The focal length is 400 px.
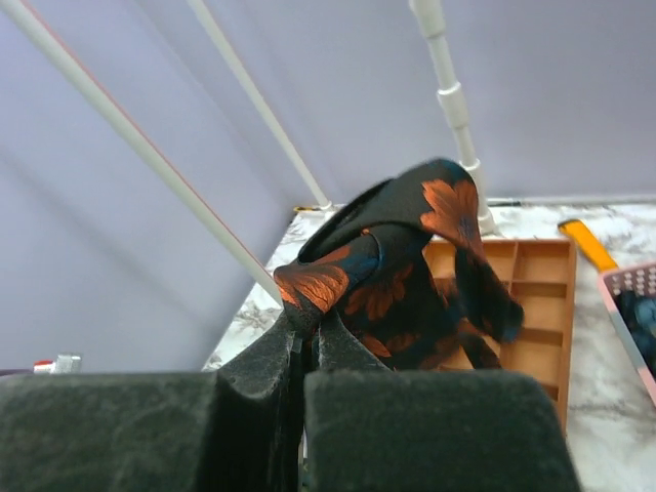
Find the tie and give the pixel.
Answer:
[400,267]

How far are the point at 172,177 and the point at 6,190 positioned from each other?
36.4 centimetres

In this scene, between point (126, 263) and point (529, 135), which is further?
point (126, 263)

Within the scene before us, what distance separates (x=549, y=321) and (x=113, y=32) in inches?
38.12

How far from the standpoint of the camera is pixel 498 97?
69.5cm

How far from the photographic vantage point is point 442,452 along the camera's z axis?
2.9cm

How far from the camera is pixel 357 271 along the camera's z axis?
14.3 centimetres

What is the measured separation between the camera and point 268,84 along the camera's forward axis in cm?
88.8

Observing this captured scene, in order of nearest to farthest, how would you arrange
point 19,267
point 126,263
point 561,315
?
1. point 561,315
2. point 19,267
3. point 126,263

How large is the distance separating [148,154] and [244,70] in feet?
1.21

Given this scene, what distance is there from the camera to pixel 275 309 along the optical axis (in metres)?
0.96

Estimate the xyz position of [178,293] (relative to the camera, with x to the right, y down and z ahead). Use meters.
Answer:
(-0.355, 0.104, 0.934)

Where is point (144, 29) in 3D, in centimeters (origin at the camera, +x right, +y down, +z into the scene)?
(-39.7, -46.6, 84.1)

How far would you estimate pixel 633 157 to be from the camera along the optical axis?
67.2 centimetres

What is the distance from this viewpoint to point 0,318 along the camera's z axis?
26.32 inches

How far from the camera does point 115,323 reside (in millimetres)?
821

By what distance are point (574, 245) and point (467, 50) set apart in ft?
1.20

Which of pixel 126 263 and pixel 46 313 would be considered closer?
pixel 46 313
